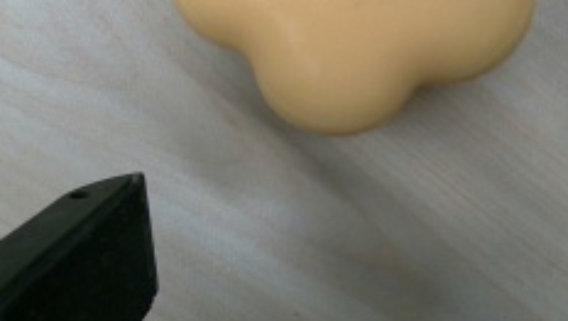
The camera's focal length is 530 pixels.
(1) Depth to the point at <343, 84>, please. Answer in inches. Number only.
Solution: 3.4
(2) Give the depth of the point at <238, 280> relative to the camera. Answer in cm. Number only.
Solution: 13.9
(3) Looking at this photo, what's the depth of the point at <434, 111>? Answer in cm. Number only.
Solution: 12.2
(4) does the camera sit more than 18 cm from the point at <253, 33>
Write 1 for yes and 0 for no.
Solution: 0
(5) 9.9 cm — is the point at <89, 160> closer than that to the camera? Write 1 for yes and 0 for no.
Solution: 0
